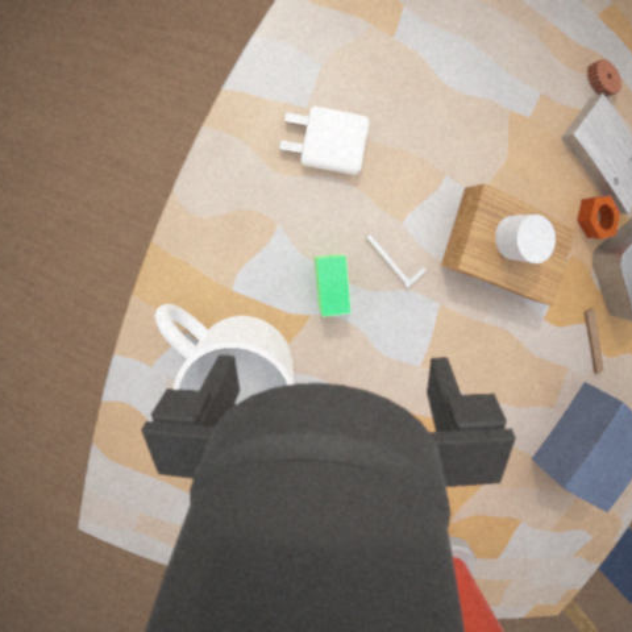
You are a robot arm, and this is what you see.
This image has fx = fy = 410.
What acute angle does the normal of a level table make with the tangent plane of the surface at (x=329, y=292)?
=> 90°
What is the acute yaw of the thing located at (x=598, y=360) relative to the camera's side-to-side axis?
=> 66°
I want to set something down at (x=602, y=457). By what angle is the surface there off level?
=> 0°
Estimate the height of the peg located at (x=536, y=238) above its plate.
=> 3.1 cm
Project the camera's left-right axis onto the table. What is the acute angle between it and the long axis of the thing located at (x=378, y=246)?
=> 48°
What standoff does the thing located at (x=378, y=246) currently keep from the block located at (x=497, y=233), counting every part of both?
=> 1.4 cm
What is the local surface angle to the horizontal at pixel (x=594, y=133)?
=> 0°
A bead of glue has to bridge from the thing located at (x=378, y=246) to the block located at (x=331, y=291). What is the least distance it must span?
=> 2.2 cm
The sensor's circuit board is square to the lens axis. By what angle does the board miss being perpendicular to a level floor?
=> 77°
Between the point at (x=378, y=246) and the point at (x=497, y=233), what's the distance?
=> 9.2 cm
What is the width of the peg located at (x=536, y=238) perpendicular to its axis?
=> 3.4 cm
